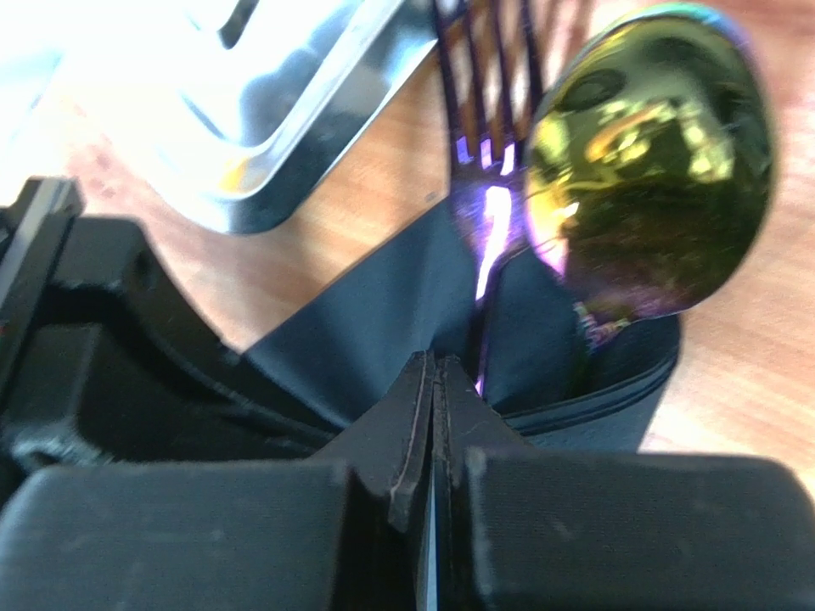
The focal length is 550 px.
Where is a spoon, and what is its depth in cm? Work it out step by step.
Pixel: (649, 179)
Edge pixels: (590, 42), (710, 295)
Apparent size = sqrt((710 - 590)^2 + (295 - 42)^2) = 280 px
Actual size ≈ 4.7 cm
Distance from the camera = focal length * actual size / apparent size = 550 * 4.7 / 280 = 9.2 cm
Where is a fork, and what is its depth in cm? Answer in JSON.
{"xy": [486, 198], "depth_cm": 12.6}
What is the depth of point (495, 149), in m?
0.120
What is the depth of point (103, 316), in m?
0.109
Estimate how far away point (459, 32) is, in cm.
11.2
